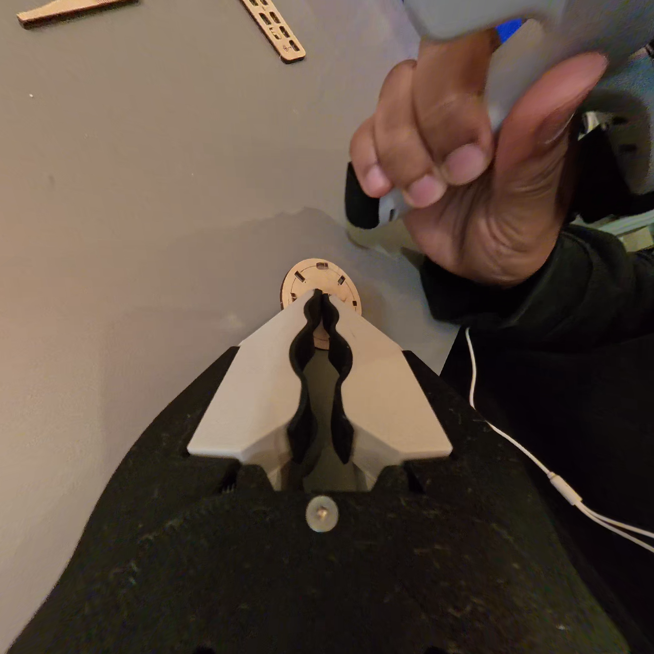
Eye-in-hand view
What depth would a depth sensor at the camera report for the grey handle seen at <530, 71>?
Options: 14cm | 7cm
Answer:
7cm
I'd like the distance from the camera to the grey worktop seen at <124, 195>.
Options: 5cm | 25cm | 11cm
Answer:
11cm
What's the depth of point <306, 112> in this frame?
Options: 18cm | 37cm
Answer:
18cm
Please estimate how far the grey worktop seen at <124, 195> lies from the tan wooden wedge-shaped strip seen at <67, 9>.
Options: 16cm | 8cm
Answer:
8cm
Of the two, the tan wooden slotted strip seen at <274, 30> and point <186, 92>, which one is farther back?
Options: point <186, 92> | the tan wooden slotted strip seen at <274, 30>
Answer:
the tan wooden slotted strip seen at <274, 30>
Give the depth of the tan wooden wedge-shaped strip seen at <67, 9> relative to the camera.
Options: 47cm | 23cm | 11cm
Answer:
11cm
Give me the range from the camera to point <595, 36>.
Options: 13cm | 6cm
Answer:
6cm
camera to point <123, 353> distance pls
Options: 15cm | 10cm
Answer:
10cm
